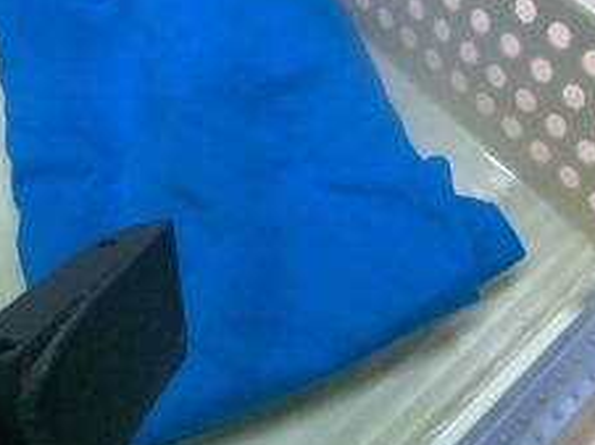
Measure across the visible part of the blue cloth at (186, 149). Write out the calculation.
Real size: about 14.6 cm
Edge pixels: (19, 235), (366, 58)
Size in pixels = sqrt((366 - 19)^2 + (235 - 58)^2) = 390 px
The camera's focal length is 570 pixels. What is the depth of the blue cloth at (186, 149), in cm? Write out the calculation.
Depth = focal length * real size / size in pixels = 570 * 14.6 / 390 = 21.3 cm
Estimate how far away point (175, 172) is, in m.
0.19
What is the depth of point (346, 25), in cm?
25.1
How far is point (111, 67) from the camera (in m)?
0.23
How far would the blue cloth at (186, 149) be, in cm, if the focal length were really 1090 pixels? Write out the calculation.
Depth = focal length * real size / size in pixels = 1090 * 14.6 / 390 = 40.8 cm
